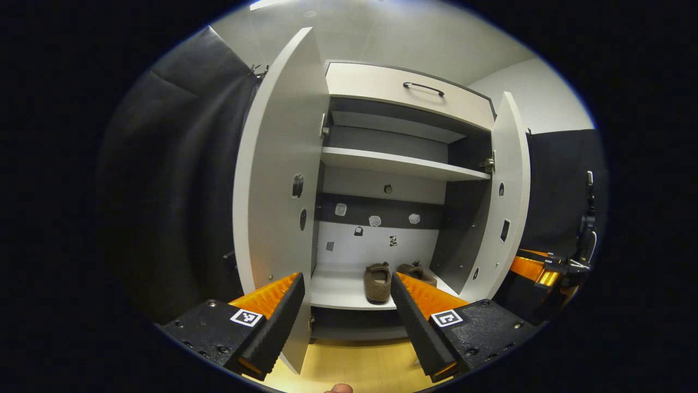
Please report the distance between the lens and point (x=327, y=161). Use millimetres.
516 mm, roughly.
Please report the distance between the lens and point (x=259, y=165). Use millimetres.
128 mm, roughly.
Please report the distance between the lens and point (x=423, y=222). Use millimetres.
629 mm, roughly.
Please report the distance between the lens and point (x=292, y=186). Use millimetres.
230 mm, roughly.
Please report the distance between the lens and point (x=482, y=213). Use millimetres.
407 mm, roughly.
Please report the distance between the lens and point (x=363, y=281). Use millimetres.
557 mm, roughly.
